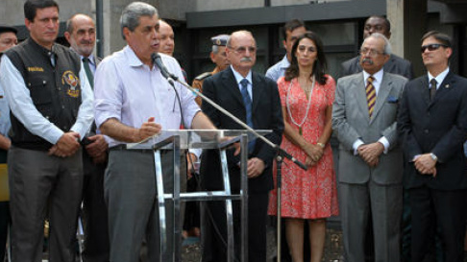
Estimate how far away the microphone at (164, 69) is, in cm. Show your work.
Opposite edges: (153, 53), (175, 81)
True size across the view ≈ 20.0 cm
Apparent size = √((175 − 153)² + (81 − 53)²) = 36 px
Focal length ≈ 810 px
Depth = focal length × true size ÷ apparent size = 810 × 20.0 ÷ 36 = 450.0 cm
